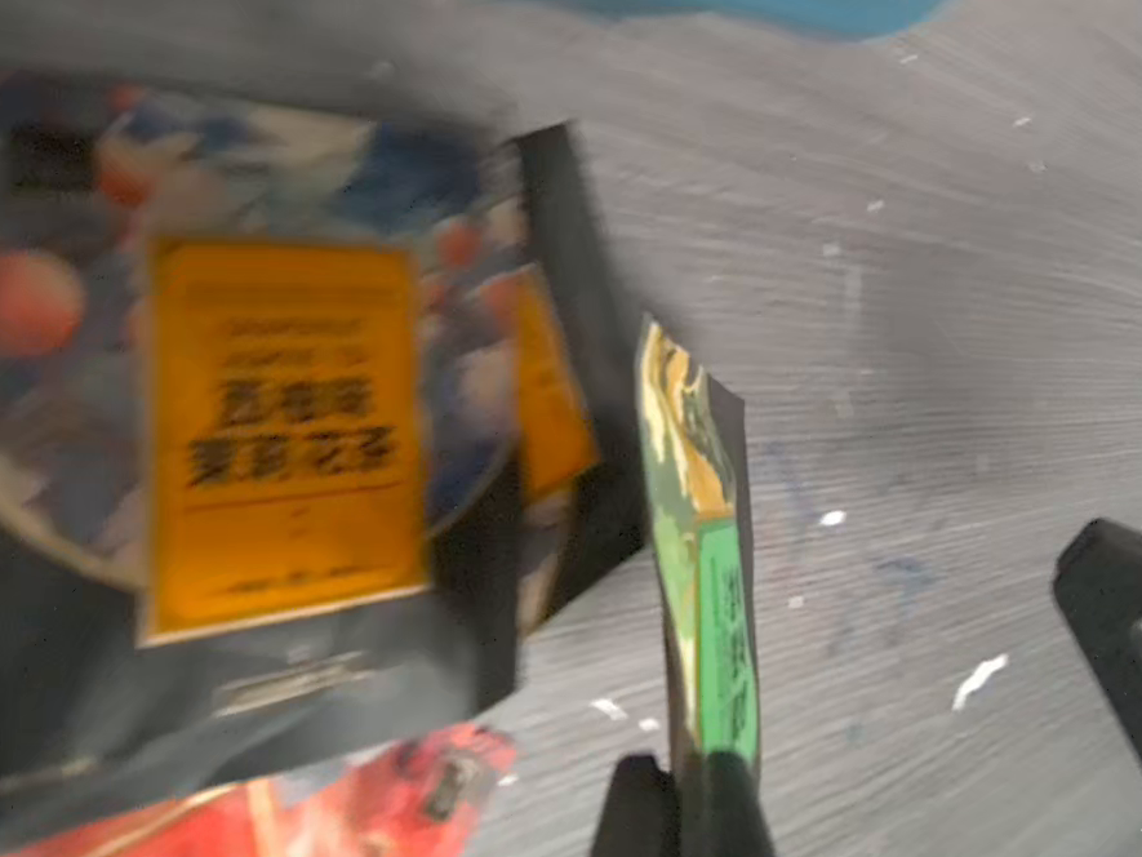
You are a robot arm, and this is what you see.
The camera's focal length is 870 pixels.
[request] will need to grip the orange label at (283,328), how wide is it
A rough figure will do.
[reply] 0.04 m
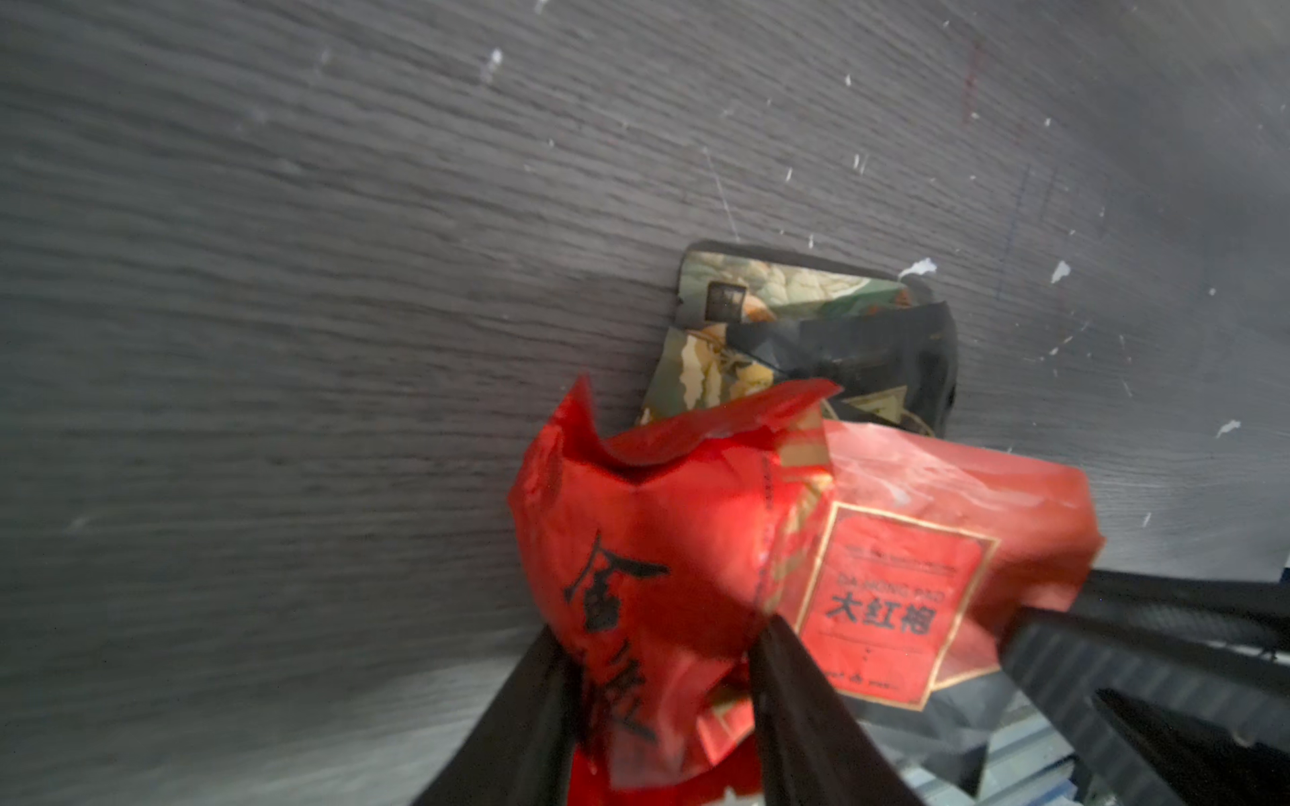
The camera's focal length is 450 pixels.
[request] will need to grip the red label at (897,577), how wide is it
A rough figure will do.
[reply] 0.03 m
